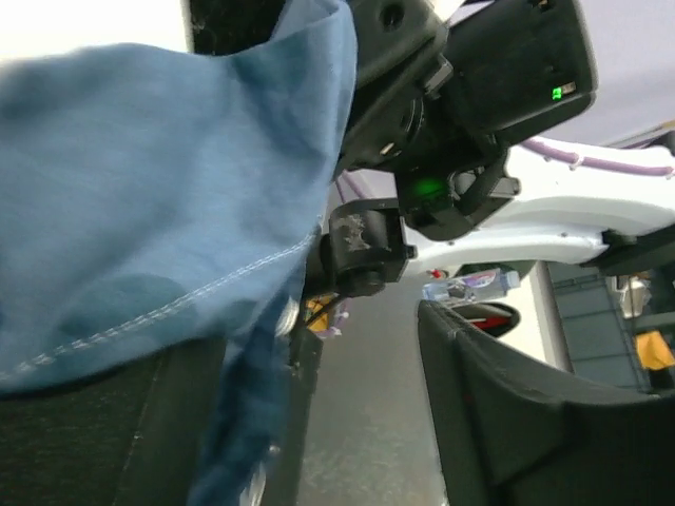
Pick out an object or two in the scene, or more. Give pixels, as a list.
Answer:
- pillowcase (158, 190)

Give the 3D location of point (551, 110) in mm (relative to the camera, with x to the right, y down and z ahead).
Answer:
(101, -72, 198)

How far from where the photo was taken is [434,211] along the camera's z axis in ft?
0.839

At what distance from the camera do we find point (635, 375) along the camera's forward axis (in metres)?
2.105

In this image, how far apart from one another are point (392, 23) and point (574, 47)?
0.317ft

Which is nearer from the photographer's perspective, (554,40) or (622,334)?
(554,40)

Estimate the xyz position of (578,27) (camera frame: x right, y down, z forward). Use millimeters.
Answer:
(96, -93, 165)

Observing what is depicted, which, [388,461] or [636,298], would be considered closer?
[388,461]

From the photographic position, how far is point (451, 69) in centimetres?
18.4

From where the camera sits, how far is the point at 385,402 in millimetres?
598

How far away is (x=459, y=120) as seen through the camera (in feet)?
0.661

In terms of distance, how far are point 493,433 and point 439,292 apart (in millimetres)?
793

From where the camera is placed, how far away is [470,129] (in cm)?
20.3

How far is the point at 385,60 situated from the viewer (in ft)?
0.398

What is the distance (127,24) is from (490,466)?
147mm

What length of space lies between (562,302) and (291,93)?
2804 millimetres

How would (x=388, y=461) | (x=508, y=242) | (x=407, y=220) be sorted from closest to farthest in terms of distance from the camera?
(x=407, y=220), (x=508, y=242), (x=388, y=461)

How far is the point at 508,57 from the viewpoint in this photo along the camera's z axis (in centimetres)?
17.9
